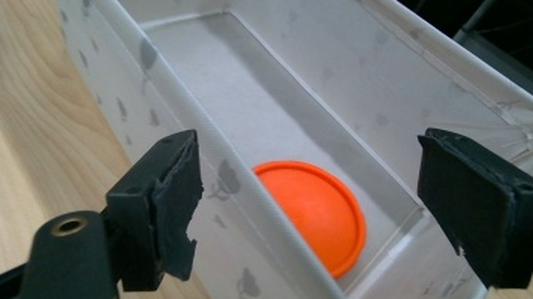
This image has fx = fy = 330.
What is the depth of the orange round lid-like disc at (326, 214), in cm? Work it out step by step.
Physical size ≈ 12.5 cm
Edge pixels: (286, 160), (359, 257)
Size in pixels = √((359 − 286)² + (257 − 160)²) = 121 px
Depth = focal length × physical size ÷ size in pixels = 330 × 12.5 ÷ 121 = 34.1 cm
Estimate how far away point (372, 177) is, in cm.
42.6
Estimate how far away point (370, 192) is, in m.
0.411
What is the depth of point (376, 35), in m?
0.385
